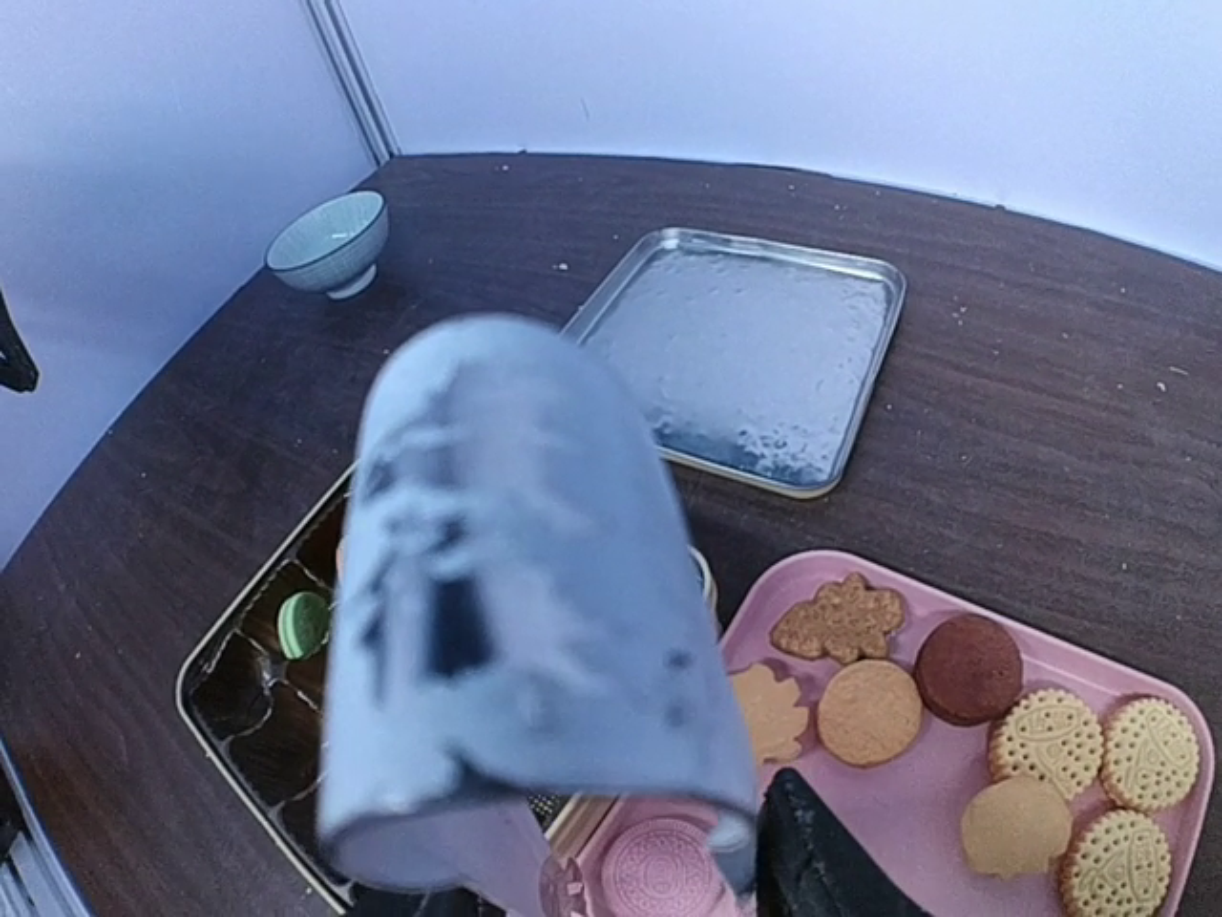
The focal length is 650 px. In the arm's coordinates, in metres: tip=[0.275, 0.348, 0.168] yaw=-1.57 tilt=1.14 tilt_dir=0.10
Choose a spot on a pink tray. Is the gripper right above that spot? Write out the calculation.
Pink tray: at (1098, 660)
Going straight down, the gripper lands at: (717, 866)
Offset right in the picture ≈ 0.164 m
Offset up in the picture ≈ 0.051 m
Picture right, in the arm's axes = (cos(yaw), sin(yaw)) = (cos(-1.57), sin(-1.57)) = (0.001, -1.000)
Picture up, in the arm's axes = (-sin(yaw), cos(yaw)) = (1.000, 0.001)
Move = offset right × picture right + offset up × picture up = 0.164 × (0.001, -1.000) + 0.051 × (1.000, 0.001) = (0.051, -0.164) m
Goal = tip + move = (0.275, 0.348) + (0.051, -0.164) = (0.326, 0.184) m
Length of the move = √(0.051² + (-0.164)²) = 0.172 m
Lined up (within 0.02 m)? 0.172 ≥ 0.02, so no
